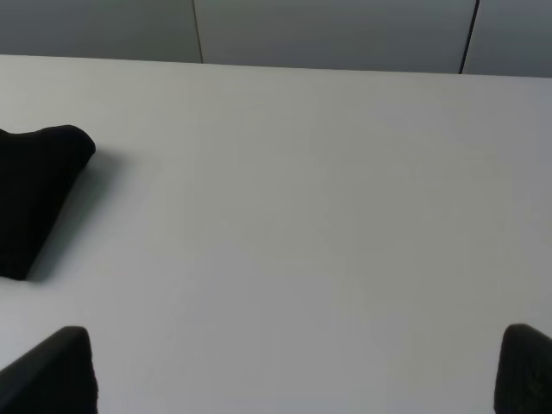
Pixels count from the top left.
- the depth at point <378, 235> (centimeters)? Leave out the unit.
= 48.0
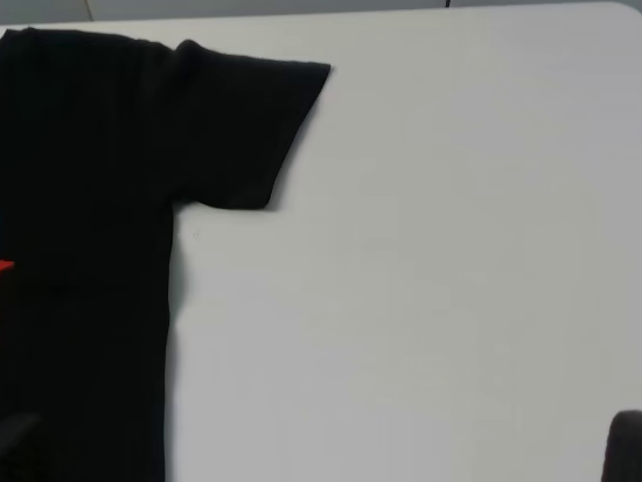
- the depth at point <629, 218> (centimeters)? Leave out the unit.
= 49.4
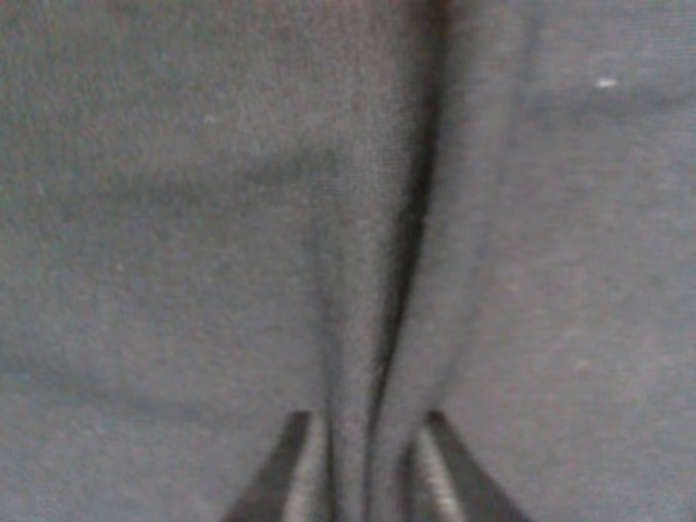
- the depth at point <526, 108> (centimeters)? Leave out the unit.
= 10.8
